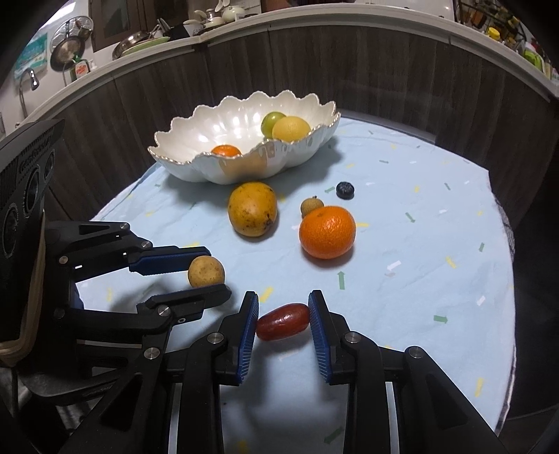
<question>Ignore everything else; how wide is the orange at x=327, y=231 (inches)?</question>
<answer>1.7</answer>
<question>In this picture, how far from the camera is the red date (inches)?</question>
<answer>4.5</answer>
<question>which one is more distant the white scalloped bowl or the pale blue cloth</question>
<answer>white scalloped bowl</answer>
